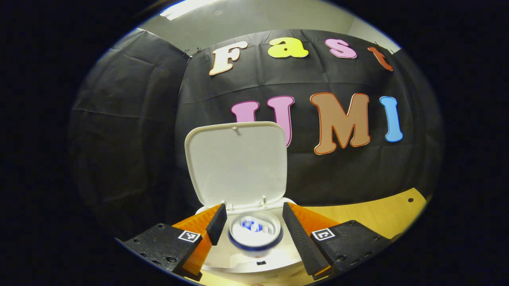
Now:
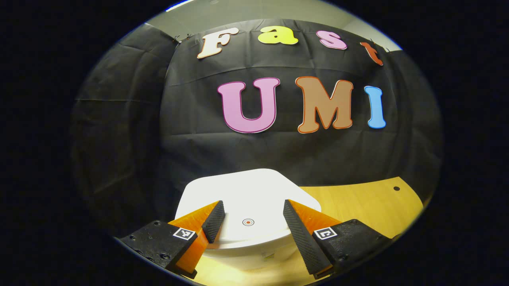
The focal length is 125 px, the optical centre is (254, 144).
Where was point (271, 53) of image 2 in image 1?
[283, 68]
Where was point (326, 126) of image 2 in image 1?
[343, 145]
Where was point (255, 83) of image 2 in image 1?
[269, 102]
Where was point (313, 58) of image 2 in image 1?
[325, 71]
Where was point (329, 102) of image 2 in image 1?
[346, 119]
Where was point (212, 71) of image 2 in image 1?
[225, 90]
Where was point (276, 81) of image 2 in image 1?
[291, 99]
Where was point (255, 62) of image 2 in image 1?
[267, 79]
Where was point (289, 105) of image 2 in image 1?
[305, 125]
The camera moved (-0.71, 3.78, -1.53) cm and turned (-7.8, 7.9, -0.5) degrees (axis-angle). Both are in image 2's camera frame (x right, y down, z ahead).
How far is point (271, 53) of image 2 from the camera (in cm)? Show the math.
Match in image 1: (283, 68)
Lens distortion: too large to triangulate
Depth by eye ≈ 48.4 cm
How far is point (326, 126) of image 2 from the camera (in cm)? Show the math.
Match in image 1: (343, 145)
Lens distortion: too large to triangulate
Depth by eye ≈ 52.9 cm
